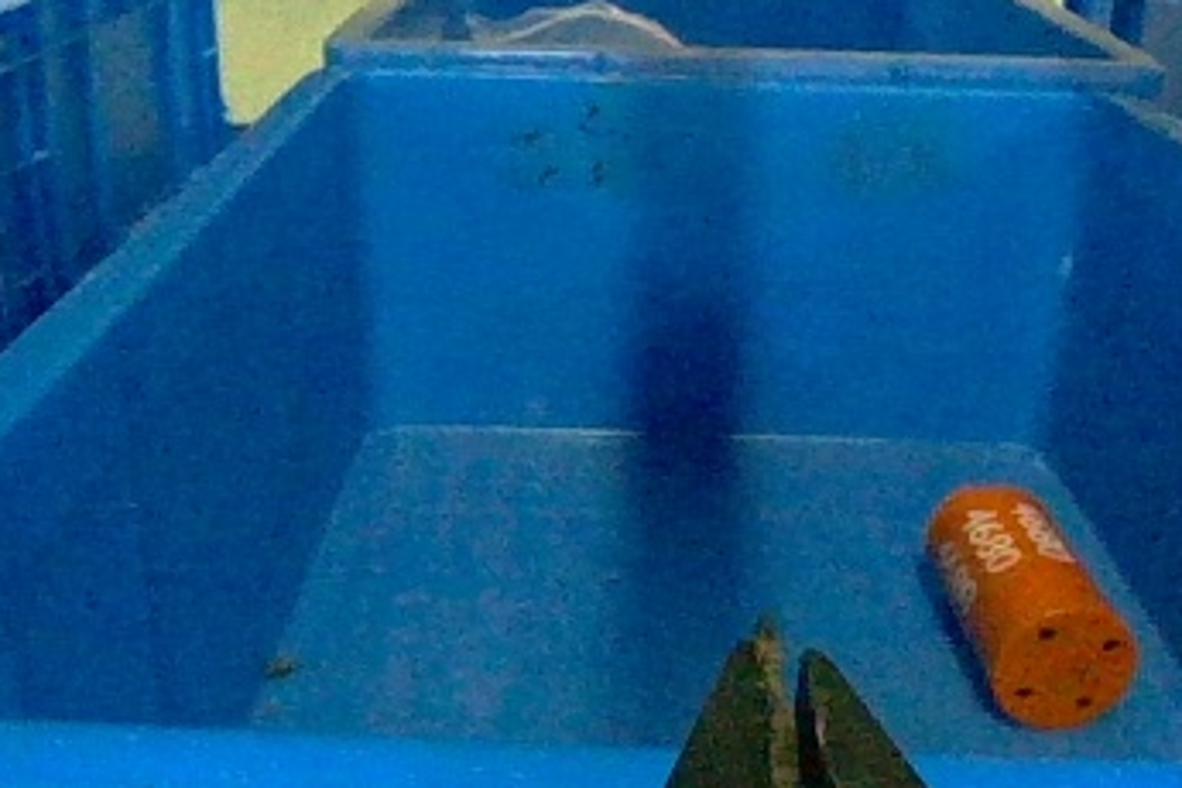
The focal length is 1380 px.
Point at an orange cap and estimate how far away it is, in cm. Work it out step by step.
Location: (1029, 601)
Endpoints: (944, 502), (1098, 717)
Apparent span = √((1098 - 944)² + (717 - 502)²) = 264 px
Actual span ≈ 8.1 cm
Depth = focal length × actual span / apparent span = 1380 × 8.1 / 264 = 42.3 cm
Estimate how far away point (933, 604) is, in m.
0.493
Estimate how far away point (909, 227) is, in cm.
56.7
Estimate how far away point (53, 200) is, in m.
0.710
